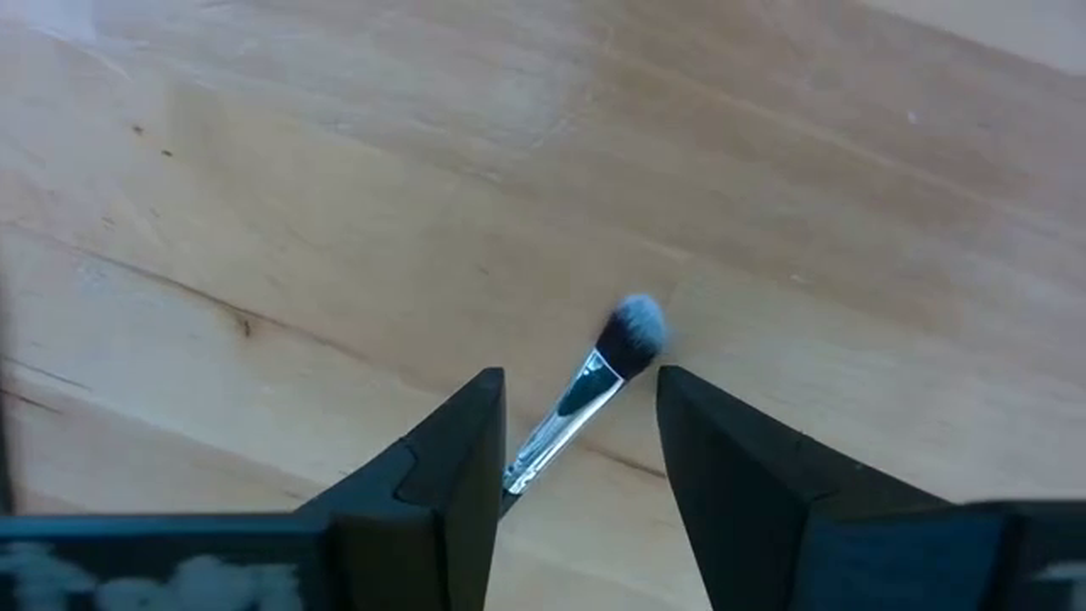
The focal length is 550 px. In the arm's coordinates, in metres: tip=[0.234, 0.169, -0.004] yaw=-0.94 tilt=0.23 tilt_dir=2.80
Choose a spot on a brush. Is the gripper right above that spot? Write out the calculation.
Brush: pixel (632, 340)
Going straight down, the gripper lands at: (596, 375)
Gap right in the image ≈ 0.007 m
Gap up in the image ≈ 0.010 m
Image right, in the arm's axes = (cos(yaw), sin(yaw)) = (cos(-0.94), sin(-0.94)) = (0.590, -0.808)
Image up, in the arm's axes = (-sin(yaw), cos(yaw)) = (0.808, 0.590)
Move = gap right × image right + gap up × image up = 0.007 × (0.590, -0.808) + 0.010 × (0.808, 0.590) = (0.012, 0.000) m
Goal = tip + move = (0.234, 0.169) + (0.012, 0.000) = (0.246, 0.169) m
Length of the move = √(0.012² + 0.000²) = 0.012 m
Lined up (within 0.02 m)? 0.012 < 0.02, so yes
